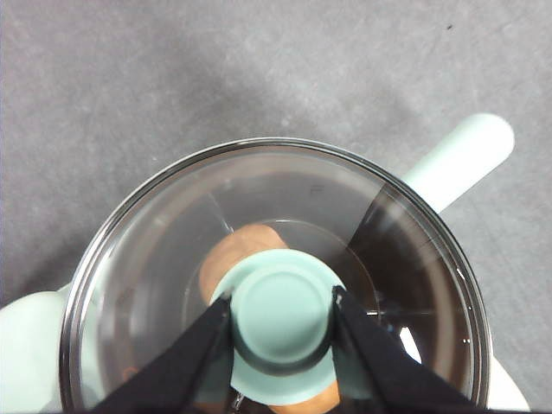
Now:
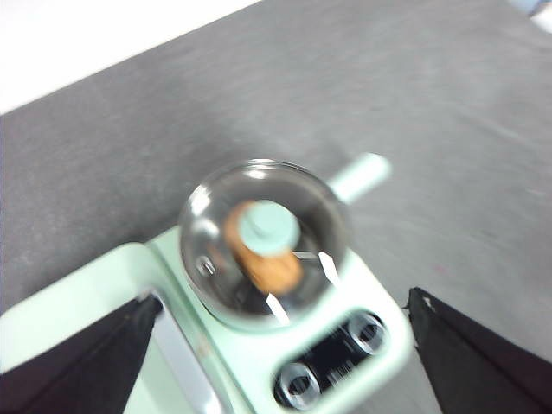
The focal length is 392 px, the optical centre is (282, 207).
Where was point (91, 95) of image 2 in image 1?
[0, 16]
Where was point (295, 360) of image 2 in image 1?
out of view
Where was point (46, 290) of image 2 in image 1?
out of view
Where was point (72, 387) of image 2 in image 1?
on the gripper
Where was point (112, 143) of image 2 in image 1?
[31, 93]
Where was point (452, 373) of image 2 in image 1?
on the gripper
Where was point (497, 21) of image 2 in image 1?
out of view
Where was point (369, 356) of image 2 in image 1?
out of view
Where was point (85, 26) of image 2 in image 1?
out of view
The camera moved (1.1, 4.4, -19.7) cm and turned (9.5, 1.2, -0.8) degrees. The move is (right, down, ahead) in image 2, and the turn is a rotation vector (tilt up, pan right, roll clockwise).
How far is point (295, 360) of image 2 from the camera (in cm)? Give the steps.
Match in image 1: out of view, so can't triangulate
Depth by eye ≈ 39.3 cm
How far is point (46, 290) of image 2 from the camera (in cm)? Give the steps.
Match in image 1: out of view, so can't triangulate
Depth by eye ≈ 38.3 cm
